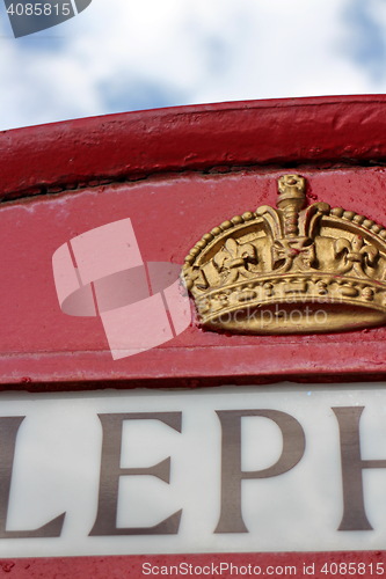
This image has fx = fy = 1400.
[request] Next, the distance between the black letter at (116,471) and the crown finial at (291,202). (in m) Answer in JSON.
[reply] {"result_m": 0.178}
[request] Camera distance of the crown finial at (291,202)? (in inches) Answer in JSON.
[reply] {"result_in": 30.5}
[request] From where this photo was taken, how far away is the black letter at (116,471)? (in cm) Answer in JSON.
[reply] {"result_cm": 72.6}
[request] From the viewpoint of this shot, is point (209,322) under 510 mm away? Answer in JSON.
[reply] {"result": false}
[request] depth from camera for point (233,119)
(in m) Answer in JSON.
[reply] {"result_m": 0.791}
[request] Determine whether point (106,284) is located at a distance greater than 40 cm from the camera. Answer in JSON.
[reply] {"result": true}
